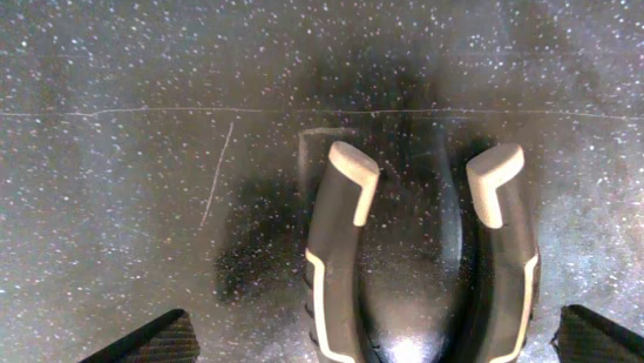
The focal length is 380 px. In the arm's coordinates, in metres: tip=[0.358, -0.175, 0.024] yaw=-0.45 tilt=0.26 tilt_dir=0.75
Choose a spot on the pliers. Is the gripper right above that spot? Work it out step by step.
Pliers: pixel (483, 354)
Going straight down, the gripper lands at: (368, 331)
Gap right in the picture ≈ 0.029 m
Gap up in the picture ≈ -0.006 m
Picture right, in the arm's axes = (cos(yaw), sin(yaw)) = (cos(-0.45), sin(-0.45)) = (0.900, -0.435)
Picture up, in the arm's axes = (-sin(yaw), cos(yaw)) = (0.435, 0.900)
Move = gap right × picture right + gap up × picture up = 0.029 × (0.900, -0.435) + (-0.006) × (0.435, 0.900) = (0.023, -0.018) m
New position = tip + move = (0.358, -0.175) + (0.023, -0.018) = (0.381, -0.193) m
Distance to move = √(0.023² + (-0.018)²) = 0.029 m
Lined up (within 0.02 m)? 0.029 ≥ 0.02, so no
